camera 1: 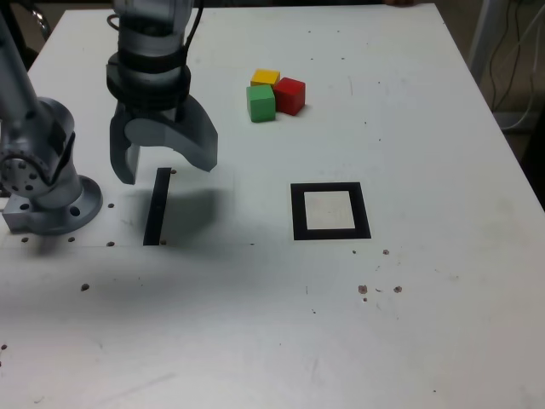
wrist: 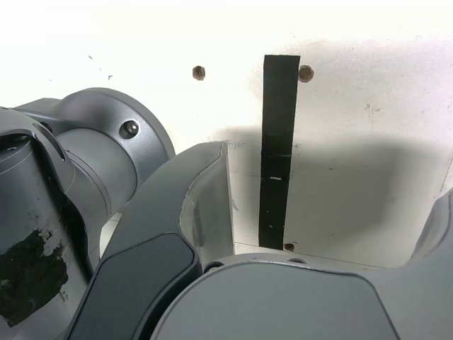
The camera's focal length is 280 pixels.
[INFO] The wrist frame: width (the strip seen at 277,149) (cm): 2.0
